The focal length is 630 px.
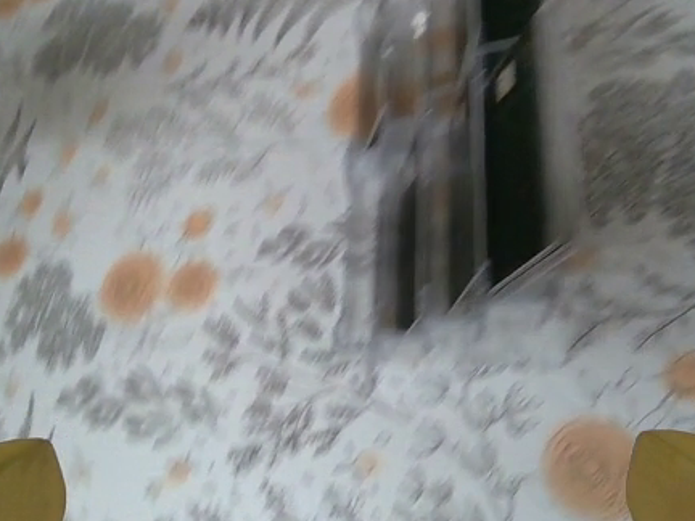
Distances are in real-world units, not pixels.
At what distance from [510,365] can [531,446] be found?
3.5 cm

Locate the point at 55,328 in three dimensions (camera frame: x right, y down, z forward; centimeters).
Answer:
(-17.5, 4.1, 37.5)

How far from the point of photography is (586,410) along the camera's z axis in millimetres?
266

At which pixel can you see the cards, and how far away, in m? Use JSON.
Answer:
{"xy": [509, 82], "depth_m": 0.214}

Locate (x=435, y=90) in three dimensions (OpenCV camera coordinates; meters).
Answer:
(0.049, -0.095, 0.346)

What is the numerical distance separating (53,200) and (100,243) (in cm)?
5.9

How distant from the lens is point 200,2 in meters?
0.44

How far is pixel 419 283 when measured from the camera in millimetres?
309

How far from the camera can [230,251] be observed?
13.90 inches

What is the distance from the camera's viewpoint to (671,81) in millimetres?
304

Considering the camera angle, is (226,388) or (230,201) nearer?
(226,388)

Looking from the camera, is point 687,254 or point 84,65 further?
point 84,65

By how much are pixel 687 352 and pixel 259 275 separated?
8.12 inches

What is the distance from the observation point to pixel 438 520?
0.27 metres

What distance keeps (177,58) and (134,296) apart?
17.2cm

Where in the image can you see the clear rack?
[407,159]

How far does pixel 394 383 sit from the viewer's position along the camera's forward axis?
297mm

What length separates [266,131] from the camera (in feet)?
1.23

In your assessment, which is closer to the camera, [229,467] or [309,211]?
[229,467]
